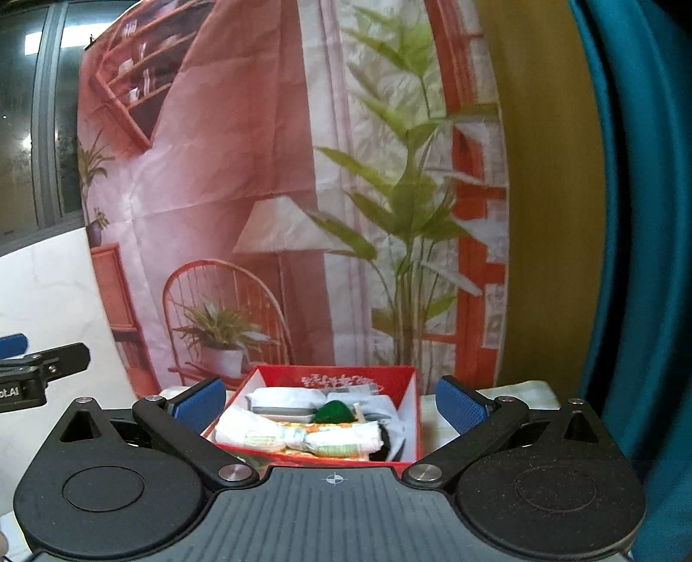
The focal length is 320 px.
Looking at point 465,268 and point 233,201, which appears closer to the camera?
point 465,268

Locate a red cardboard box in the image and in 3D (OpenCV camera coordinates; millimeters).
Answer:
[407,381], at (141, 148, 573)

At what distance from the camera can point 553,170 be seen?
20.27 inches

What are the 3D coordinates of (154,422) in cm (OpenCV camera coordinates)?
(-4.6, 3.2, 7.1)

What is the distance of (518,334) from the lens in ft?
2.154

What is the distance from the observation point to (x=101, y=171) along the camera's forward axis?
2.629ft

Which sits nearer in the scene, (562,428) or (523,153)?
(562,428)

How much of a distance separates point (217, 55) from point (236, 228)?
46.5 centimetres

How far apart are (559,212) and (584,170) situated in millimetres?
120

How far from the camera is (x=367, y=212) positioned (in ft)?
2.154

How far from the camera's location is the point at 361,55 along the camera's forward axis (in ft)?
1.747

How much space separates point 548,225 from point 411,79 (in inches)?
16.48

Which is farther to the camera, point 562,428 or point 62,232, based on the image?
point 62,232

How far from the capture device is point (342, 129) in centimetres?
60.5

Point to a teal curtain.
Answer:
(640, 216)

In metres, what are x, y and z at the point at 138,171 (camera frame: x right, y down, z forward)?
(-0.563, -0.379, 0.768)

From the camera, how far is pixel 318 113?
605 mm

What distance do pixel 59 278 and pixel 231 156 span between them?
35.46 inches

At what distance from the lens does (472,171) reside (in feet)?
1.858
